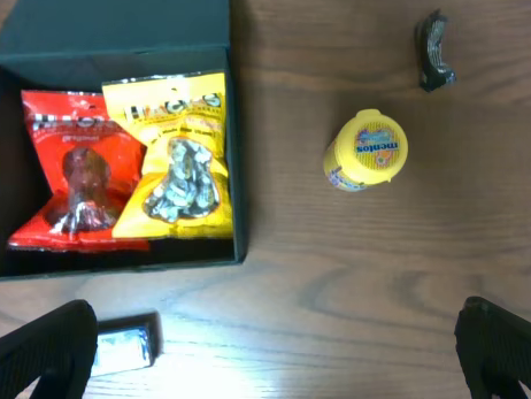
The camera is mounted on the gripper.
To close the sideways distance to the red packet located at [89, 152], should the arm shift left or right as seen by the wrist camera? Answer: left
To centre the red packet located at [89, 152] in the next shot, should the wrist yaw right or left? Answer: left
